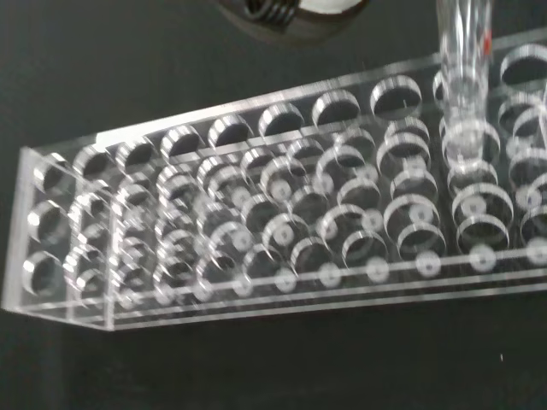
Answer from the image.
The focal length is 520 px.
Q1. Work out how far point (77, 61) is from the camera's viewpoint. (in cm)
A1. 38.2 cm

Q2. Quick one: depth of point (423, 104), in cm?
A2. 27.4 cm

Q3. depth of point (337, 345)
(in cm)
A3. 25.3 cm

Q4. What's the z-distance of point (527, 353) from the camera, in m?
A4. 0.225 m

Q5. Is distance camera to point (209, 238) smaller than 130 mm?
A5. no

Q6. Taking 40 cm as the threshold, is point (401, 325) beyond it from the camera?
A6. no

